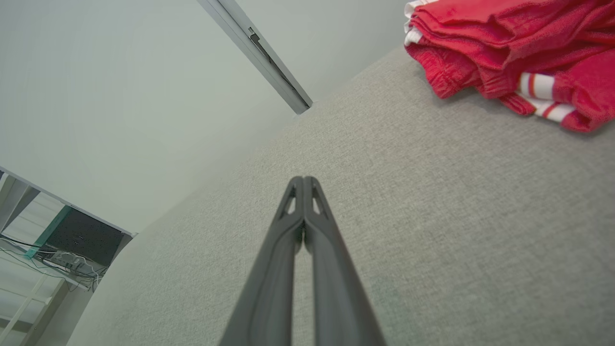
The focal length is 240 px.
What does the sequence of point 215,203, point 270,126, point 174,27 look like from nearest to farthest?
point 215,203 < point 174,27 < point 270,126

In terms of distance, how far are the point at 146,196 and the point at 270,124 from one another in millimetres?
628

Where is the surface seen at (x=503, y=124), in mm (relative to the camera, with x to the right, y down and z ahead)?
(146, -34, 170)

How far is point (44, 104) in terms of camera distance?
0.686 m

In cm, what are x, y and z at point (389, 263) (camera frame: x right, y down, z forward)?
(5.6, 6.4, 15.9)

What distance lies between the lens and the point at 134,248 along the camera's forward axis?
55.6cm

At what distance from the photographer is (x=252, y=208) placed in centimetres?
30.1

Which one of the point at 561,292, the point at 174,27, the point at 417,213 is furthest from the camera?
the point at 174,27

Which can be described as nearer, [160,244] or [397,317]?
[397,317]

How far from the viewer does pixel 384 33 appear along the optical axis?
1.981ft

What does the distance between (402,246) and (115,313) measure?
472 mm

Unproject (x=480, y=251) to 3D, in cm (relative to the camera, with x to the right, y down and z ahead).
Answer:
(10.1, 4.7, 13.3)

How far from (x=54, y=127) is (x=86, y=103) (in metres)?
0.180

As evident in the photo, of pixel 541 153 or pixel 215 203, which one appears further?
pixel 215 203

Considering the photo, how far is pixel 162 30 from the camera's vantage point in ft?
1.909

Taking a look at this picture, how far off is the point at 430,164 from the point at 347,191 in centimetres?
7.4

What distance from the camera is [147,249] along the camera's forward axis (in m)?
0.473

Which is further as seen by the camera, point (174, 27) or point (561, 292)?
point (174, 27)

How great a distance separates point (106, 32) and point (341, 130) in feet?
2.284

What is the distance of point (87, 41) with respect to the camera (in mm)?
587

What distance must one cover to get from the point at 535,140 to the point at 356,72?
1.890 ft

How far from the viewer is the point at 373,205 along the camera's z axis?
0.192 m

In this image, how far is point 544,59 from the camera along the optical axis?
0.147 metres
